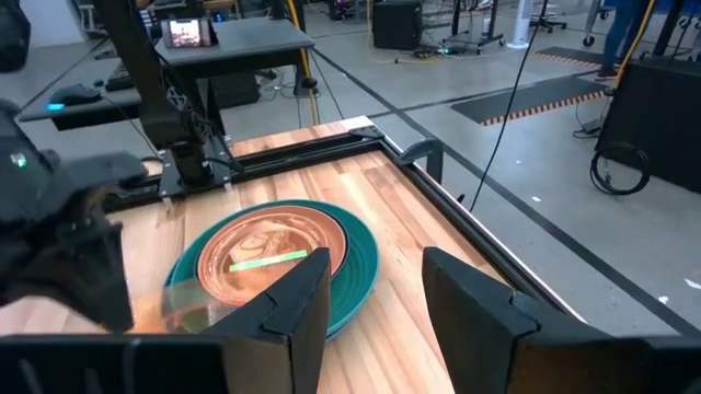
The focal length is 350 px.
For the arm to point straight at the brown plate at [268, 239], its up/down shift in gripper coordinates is 16.9 centimetres down.
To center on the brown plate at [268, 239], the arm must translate left.
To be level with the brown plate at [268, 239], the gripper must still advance 34.1 centimetres.
